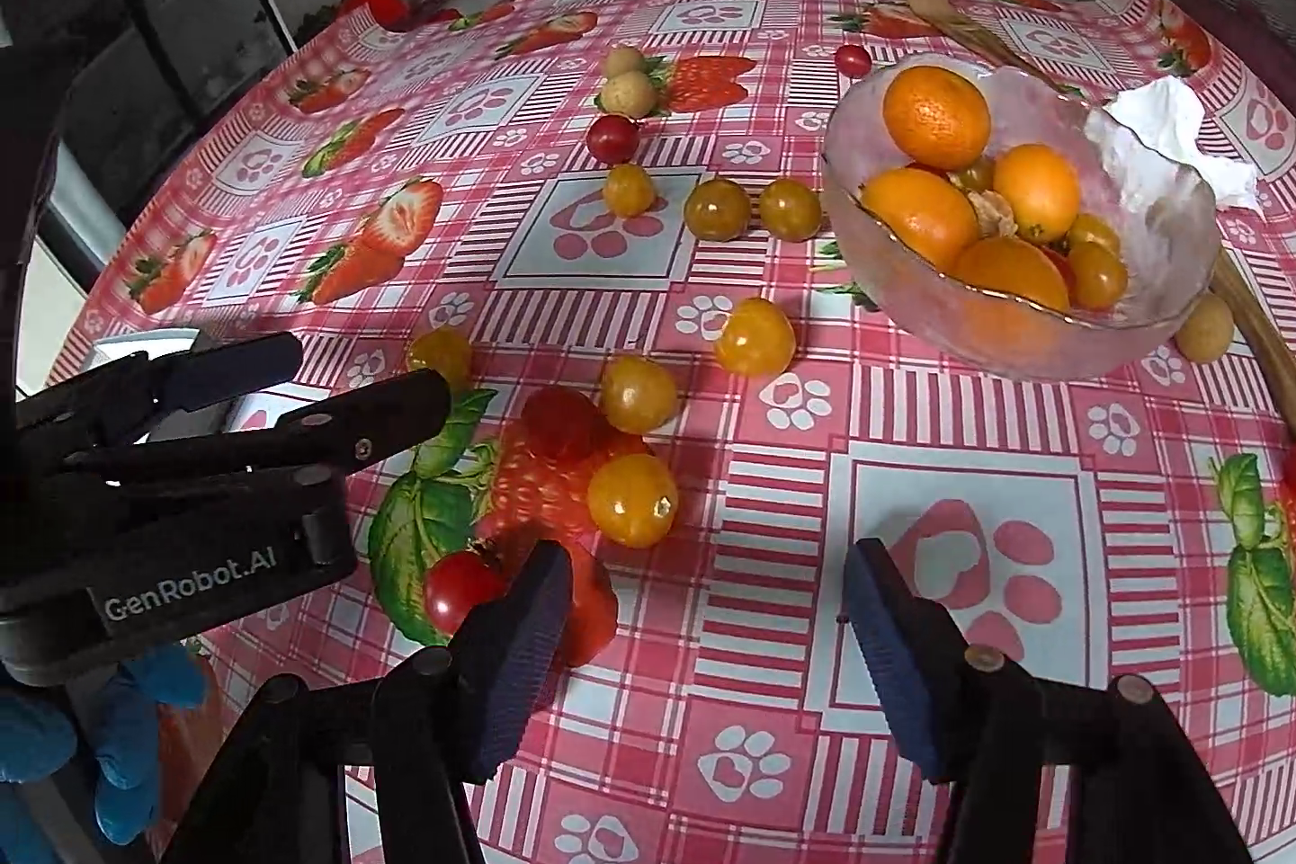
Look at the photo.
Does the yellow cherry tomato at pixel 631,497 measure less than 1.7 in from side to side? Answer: yes
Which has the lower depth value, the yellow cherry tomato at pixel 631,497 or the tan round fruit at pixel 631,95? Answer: yellow cherry tomato
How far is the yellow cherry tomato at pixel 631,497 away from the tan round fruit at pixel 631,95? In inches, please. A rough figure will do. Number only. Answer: 8
